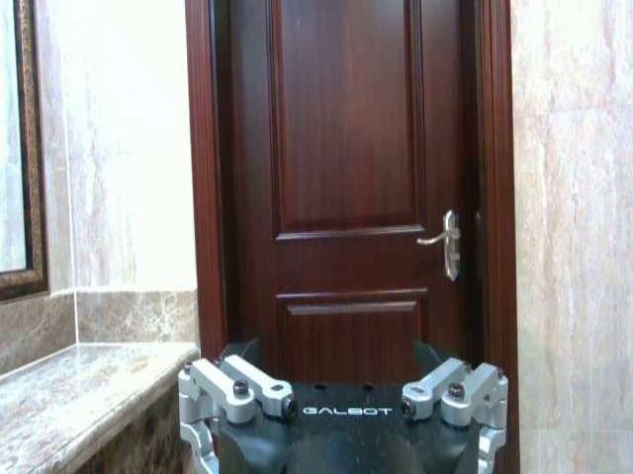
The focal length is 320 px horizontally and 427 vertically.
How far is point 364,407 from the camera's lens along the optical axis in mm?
127

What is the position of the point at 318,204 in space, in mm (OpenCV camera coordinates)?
(-10, -78, 944)

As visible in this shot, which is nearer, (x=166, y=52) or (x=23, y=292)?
(x=23, y=292)

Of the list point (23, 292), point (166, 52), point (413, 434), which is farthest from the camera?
point (166, 52)

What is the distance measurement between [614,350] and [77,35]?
5.121 ft

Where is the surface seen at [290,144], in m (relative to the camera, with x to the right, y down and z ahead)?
(-0.095, -0.213, 0.950)

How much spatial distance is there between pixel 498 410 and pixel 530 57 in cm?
87.8

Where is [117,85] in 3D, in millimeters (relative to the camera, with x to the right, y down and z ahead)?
(-580, -328, 899)

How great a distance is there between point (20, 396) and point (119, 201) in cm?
41.5

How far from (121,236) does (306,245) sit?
0.521m

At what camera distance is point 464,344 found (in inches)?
35.78

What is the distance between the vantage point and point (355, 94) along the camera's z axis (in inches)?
36.71

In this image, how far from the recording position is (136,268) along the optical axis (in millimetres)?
890

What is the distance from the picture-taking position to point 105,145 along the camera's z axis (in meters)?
0.901

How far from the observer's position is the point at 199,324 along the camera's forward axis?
862 mm

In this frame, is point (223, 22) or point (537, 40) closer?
point (537, 40)

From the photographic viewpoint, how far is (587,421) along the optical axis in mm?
792

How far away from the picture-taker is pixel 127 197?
2.936ft

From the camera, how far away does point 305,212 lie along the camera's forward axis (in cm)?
94.7

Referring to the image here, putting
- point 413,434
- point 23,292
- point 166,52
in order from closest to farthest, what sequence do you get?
point 413,434 < point 23,292 < point 166,52

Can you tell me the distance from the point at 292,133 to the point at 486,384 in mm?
876

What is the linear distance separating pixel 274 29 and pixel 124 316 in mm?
752

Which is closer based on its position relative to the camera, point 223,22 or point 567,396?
point 567,396
